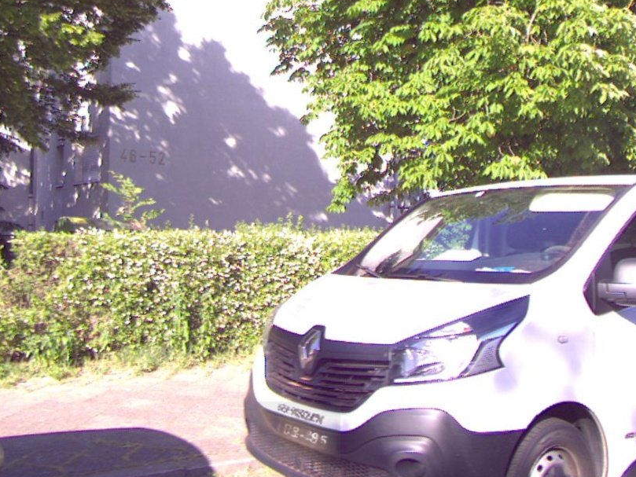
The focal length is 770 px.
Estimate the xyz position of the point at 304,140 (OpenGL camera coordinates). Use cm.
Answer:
(-40, 257, -2119)

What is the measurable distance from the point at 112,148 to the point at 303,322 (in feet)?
48.6

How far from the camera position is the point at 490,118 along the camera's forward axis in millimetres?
10313

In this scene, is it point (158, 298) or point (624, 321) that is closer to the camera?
point (624, 321)

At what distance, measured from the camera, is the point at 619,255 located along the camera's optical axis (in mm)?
3975

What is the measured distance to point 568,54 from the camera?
29.3 feet

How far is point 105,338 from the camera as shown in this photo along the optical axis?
25.7 ft

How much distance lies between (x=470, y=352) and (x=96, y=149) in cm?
1601

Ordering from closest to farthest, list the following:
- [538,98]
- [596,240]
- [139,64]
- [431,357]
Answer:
1. [431,357]
2. [596,240]
3. [538,98]
4. [139,64]

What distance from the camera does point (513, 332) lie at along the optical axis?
146 inches

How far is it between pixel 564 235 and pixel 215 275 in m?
4.90

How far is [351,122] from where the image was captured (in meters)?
13.2

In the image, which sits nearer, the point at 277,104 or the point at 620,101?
the point at 620,101

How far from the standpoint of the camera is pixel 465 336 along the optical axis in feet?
12.1

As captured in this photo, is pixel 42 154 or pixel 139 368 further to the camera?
pixel 42 154

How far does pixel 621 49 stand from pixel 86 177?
43.8ft

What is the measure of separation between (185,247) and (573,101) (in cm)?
489

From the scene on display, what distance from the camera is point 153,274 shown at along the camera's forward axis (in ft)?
26.0

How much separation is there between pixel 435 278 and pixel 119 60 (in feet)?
50.7

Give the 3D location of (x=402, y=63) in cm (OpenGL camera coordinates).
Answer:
(131, 266, -1241)

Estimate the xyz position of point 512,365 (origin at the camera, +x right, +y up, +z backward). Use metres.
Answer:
(0.90, -0.57, -3.69)

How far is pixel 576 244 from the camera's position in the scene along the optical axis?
4.03m

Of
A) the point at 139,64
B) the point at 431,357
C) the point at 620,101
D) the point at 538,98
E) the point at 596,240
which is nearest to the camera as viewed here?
the point at 431,357
